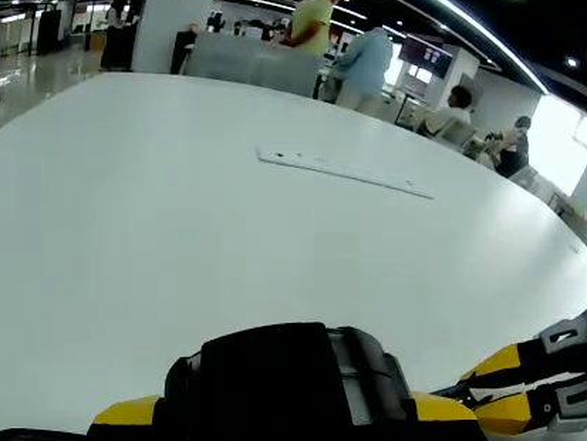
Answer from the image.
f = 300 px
Looking at this photo, what's the depth of pixel (64, 123)?
(A) 0.347 m
(B) 0.225 m
(C) 0.536 m
Answer: A
Can you tell if pixel (168, 259) is closer to the camera than pixel (57, 377)?
(A) No
(B) Yes
Answer: A
Need to know the nearer one: pixel (299, 198) or pixel (239, 268).
(A) pixel (239, 268)
(B) pixel (299, 198)
Answer: A
distance from camera to pixel (168, 151)?
(A) 0.329 m
(B) 0.722 m
Answer: A
Pixel (219, 145) — depth?
(A) 0.189 m
(B) 0.370 m
(C) 0.049 m
(D) 0.096 m
Answer: B
